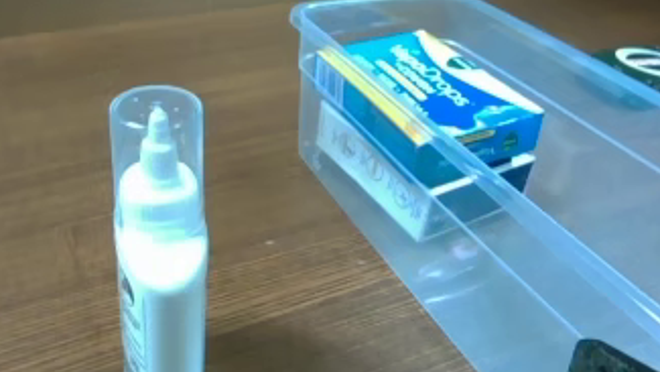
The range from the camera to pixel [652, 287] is 37 centimeters.
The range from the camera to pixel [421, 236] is 32 centimeters.
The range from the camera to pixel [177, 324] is 22 centimeters.
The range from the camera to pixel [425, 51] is 41 centimeters.
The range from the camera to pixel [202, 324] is 23 centimeters.
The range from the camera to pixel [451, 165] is 28 centimeters.
